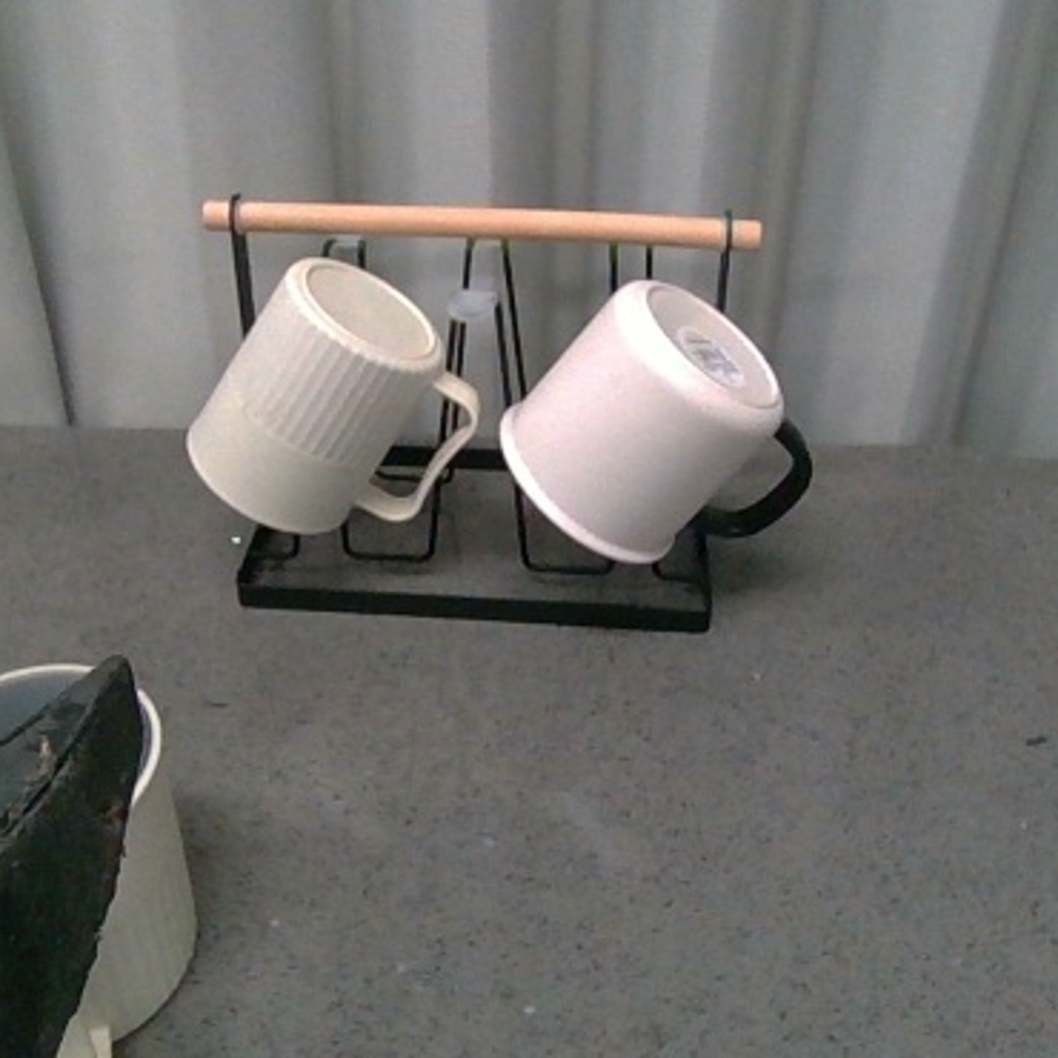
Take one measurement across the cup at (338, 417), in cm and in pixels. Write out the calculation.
Real size ≈ 11.6 cm
Opposite edges: (269, 527), (411, 302)
Size in pixels = √((411 - 269)² + (527 - 302)²) = 266 px
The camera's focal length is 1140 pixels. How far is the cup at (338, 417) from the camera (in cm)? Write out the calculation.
Depth = focal length · real size / size in pixels = 1140 · 11.6 / 266 = 49.7 cm
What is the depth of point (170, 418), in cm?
70.4
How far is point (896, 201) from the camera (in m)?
0.626
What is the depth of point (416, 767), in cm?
46.3
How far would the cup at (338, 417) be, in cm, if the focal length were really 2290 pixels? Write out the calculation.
Depth = focal length · real size / size in pixels = 2290 · 11.6 / 266 = 99.9 cm
